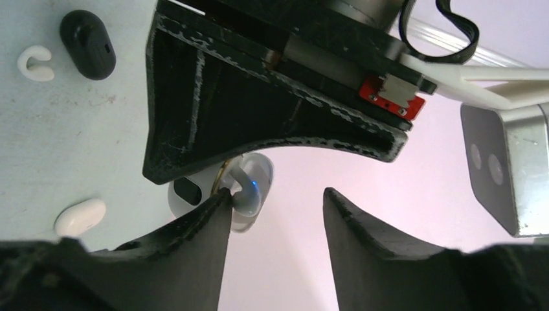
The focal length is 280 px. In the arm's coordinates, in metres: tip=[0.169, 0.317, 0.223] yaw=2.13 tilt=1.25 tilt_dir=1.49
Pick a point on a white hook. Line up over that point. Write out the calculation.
White hook: pixel (39, 72)
Where the gripper would land: (252, 180)
Gap right in the image ≈ 0.012 m (measured in the arm's xy plane; from this camera angle, the point appears left of the landing spot)
Gap up in the image ≈ -0.063 m (measured in the arm's xy plane; from this camera angle, the point appears above the landing spot)
Image right, in the arm's axes = (cos(yaw), sin(yaw)) = (cos(2.13), sin(2.13)) = (-0.531, 0.848)
Image up, in the arm's axes = (-sin(yaw), cos(yaw)) = (-0.848, -0.531)
Move = gap right × image right + gap up × image up = 0.012 × (-0.531, 0.848) + (-0.063) × (-0.848, -0.531) = (0.047, 0.044) m
Target = tip + move = (0.169, 0.317) + (0.047, 0.044) = (0.216, 0.361) m
Length of the move = √(0.047² + 0.044²) = 0.064 m
Lined up already (within 0.02 m)? 0.064 ≥ 0.02, so no
